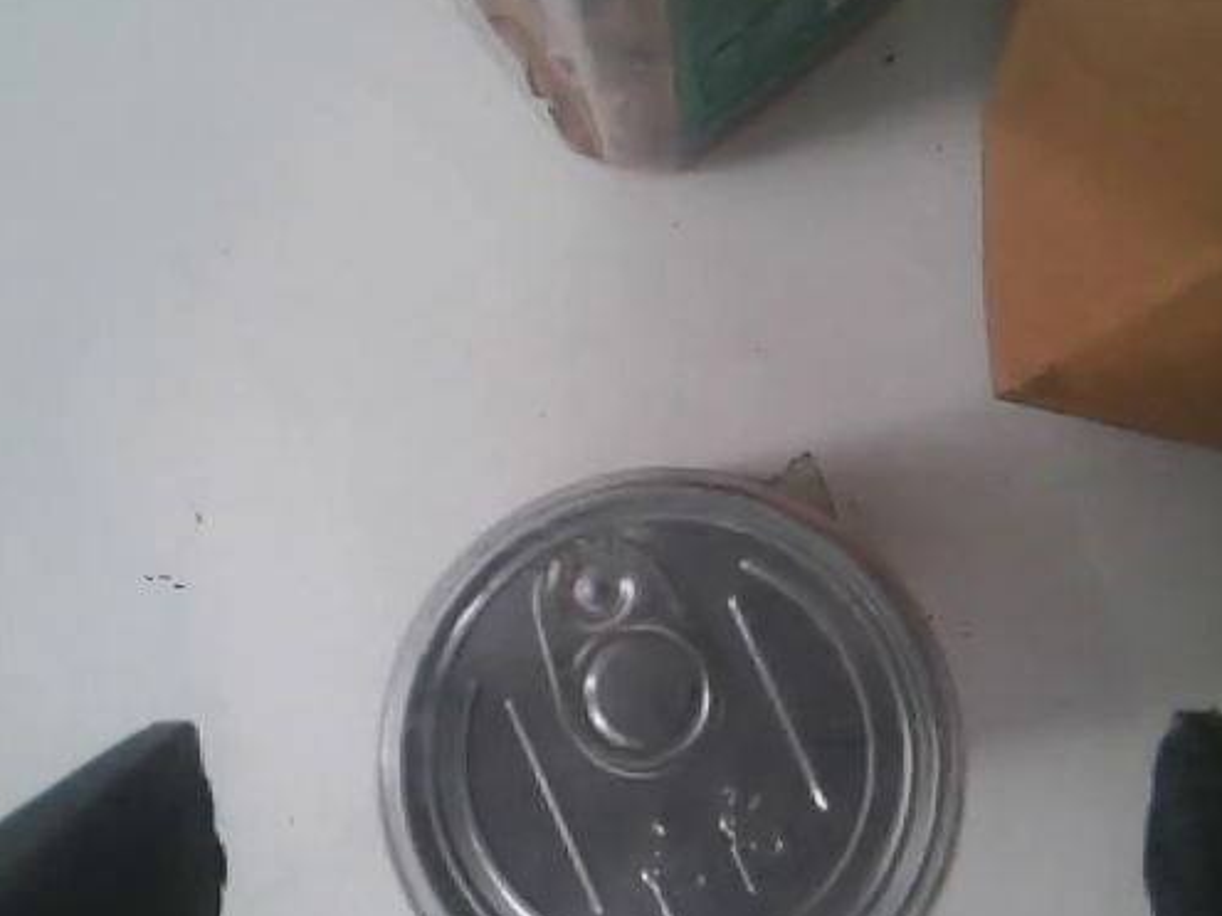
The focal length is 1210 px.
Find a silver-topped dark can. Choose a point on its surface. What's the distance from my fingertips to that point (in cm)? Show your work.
Where the fingertips would meet: at (682, 804), depth ≈ 12.0 cm
Silver-topped dark can: at (670, 766), depth ≈ 15.4 cm
Forward = object depth - fingertip depth = 15.4 - 12.0 = 3.4 cm
Right of the fingertips ≈ -0.1 cm
Down from the fingertips ≈ 0.4 cm
Total distance = √(forward² + right² + down²) = √(3.4² + (-0.1)² + 0.4²) = 3.4 cm
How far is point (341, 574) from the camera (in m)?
0.28
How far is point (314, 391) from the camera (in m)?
0.28
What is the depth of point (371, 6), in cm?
28.7
